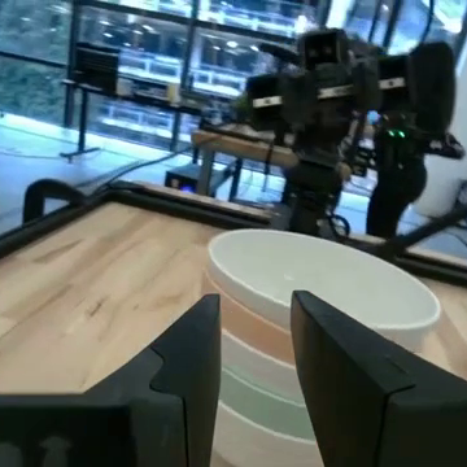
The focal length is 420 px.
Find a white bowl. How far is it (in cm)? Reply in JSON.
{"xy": [267, 263], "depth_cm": 31.9}
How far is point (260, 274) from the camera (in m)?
0.31
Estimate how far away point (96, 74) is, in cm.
366.9
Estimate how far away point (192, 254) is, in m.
0.63
